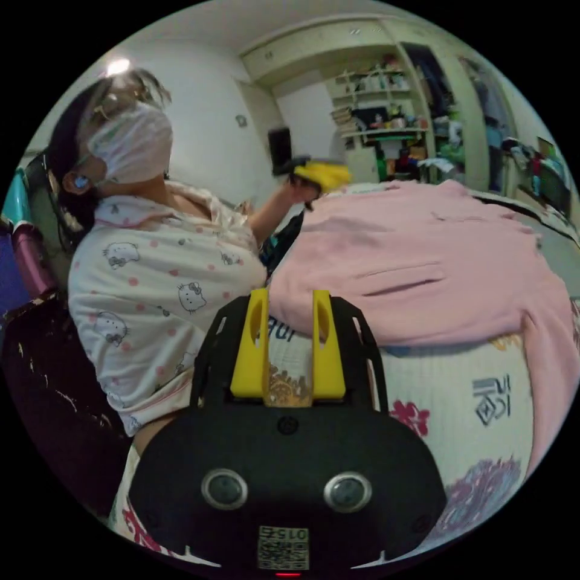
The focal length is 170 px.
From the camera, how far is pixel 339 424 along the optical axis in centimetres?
4.3

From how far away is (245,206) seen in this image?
1.623 meters

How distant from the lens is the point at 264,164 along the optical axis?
2.255 m

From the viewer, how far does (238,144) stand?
1.764m

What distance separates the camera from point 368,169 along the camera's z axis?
224.5 cm

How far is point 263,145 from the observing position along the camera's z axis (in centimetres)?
215.2

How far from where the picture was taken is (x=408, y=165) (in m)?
2.056

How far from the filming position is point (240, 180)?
1.925 meters
